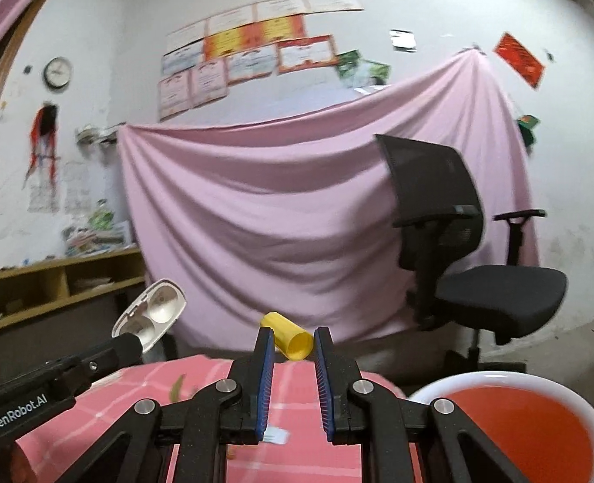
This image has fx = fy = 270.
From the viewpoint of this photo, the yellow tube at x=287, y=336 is 11.6 cm away.
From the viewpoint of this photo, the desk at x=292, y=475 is 15.5 cm away.
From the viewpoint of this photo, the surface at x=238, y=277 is 104.6 cm away.
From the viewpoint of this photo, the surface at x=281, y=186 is 105.2 cm away.
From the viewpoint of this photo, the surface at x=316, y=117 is 100.0 cm away.
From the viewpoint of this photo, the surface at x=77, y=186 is 102.6 cm away.
